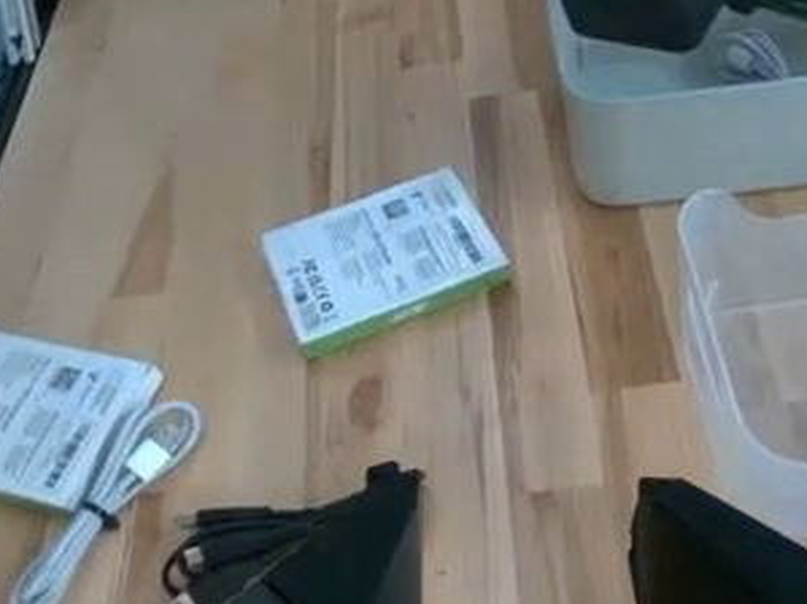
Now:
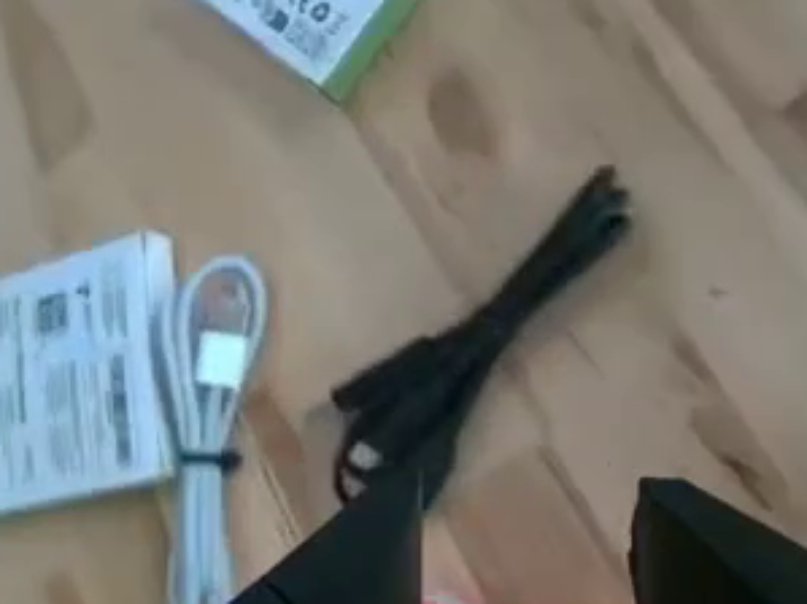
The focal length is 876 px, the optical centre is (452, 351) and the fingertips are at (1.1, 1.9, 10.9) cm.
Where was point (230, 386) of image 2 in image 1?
[142, 478]
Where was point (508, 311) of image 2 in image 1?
[323, 518]
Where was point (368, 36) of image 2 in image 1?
[342, 334]
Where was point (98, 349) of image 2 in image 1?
[79, 413]
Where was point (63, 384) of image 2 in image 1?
[42, 422]
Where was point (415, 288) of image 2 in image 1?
[283, 479]
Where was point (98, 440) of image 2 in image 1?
[41, 466]
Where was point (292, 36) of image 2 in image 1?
[303, 310]
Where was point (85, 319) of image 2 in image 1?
[82, 393]
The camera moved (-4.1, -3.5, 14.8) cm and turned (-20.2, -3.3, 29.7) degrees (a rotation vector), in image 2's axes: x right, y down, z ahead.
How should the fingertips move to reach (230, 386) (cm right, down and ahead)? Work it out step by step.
In image 1: (142, 478)
Lens distortion: small
Without the rotation = (142, 478) rotated by (20.2, 3.3, -29.7) degrees = (223, 301)
Shift in y = 301 - 386 = -85 px
Pixels from centre = 301 - 351 = -50 px
Depth = (focal length * move down - pixels from centre * move ahead) / shift = (876 * (-3.5) - (-50) * 14.8) / (-85) = (-3066 - (-740)) / (-85) = -2326 / (-85) = 27.4 cm
Right of the camera = (x - centre x) * depth / focal length = (230 - 452) * 27.4 / 876 = -6.9 cm
Down from the camera = (y - centre y) * depth / focal length = (386 - 351) * 27.4 / 876 = 1.1 cm
Offset = (right, down, depth) - fingertips = (-6.9, 1.1, 27.4) - (1.1, 1.9, 10.9) = (-8.0, -0.8, 16.5) cm
Between the fingers? no
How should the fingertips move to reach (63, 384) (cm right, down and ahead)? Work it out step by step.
In image 1: (42, 422)
Lens distortion: small
Without the rotation = (42, 422) rotated by (20.2, 3.3, -29.7) degrees = (111, 303)
Shift in y = 303 - 384 = -81 px
Pixels from centre = 303 - 351 = -48 px
Depth = (focal length * move down - pixels from centre * move ahead) / shift = (876 * (-3.5) - (-48) * 14.8) / (-81) = (-3066 - (-710.4)) / (-81) = -2355.6 / (-81) = 29.1 cm
Right of the camera = (x - centre x) * depth / focal length = (63 - 452) * 29.1 / 876 = -12.9 cm
Down from the camera = (y - centre y) * depth / focal length = (384 - 351) * 29.1 / 876 = 1.1 cm
Offset = (right, down, depth) - fingertips = (-12.9, 1.1, 29.1) - (1.1, 1.9, 10.9) = (-14.0, -0.8, 18.2) cm
Between the fingers? no
